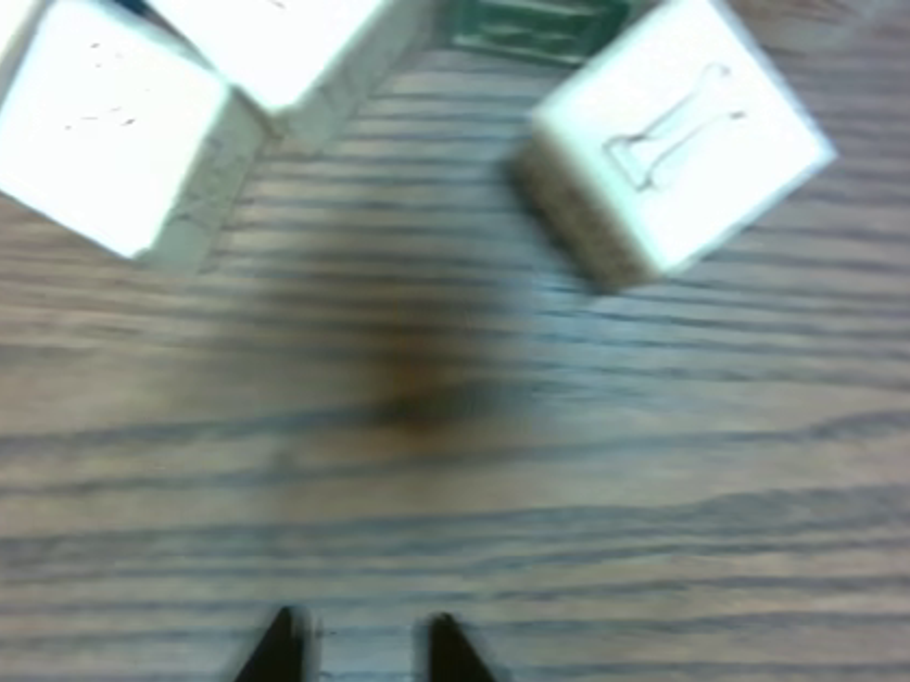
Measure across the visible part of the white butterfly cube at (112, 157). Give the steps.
True size: about 3.2 cm
Endpoints: (74, 232), (175, 39)
Apparent size = sqrt((175 - 74)^2 + (232 - 39)^2) = 218 px
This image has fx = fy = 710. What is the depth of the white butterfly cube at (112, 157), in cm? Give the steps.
Depth = focal length * true size / apparent size = 710 * 3.2 / 218 = 10.4 cm
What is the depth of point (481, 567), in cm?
13.5
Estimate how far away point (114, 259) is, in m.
0.137
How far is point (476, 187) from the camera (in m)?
0.130
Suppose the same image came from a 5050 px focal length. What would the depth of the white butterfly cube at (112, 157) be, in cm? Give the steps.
Depth = focal length * true size / apparent size = 5050 * 3.2 / 218 = 74.1 cm
